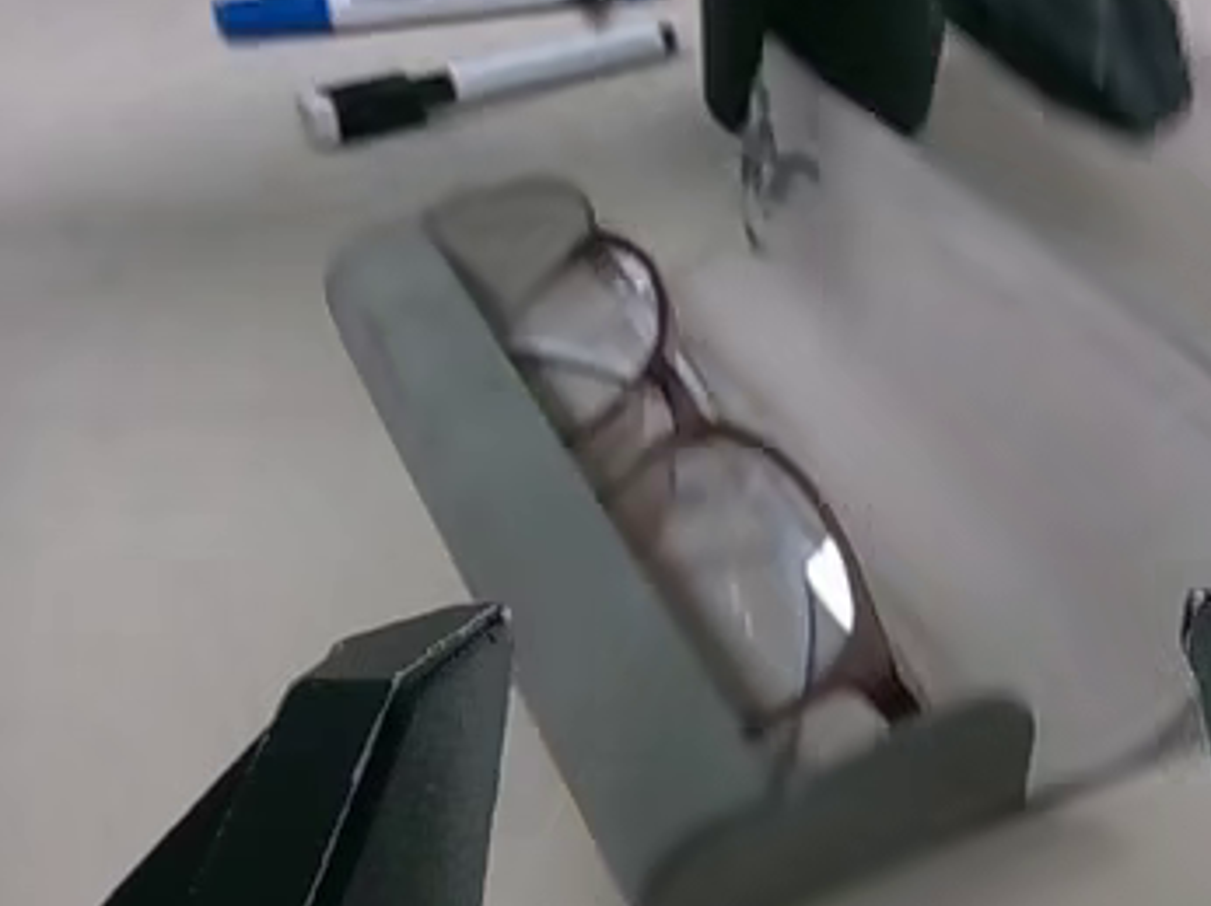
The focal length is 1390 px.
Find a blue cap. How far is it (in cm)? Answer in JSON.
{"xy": [281, 12], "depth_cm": 37.8}
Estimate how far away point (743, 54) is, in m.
0.318
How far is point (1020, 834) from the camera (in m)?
0.192
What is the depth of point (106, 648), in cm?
21.5
